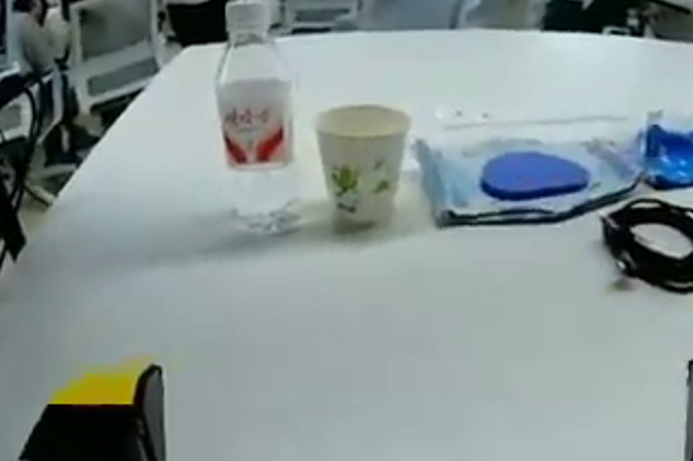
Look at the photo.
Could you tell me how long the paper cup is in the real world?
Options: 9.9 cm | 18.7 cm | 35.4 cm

9.9 cm

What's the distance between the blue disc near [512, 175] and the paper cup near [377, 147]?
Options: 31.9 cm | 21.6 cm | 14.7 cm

14.7 cm

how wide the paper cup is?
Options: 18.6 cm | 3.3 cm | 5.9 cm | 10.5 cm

5.9 cm

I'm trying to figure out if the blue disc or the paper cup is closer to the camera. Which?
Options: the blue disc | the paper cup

the paper cup

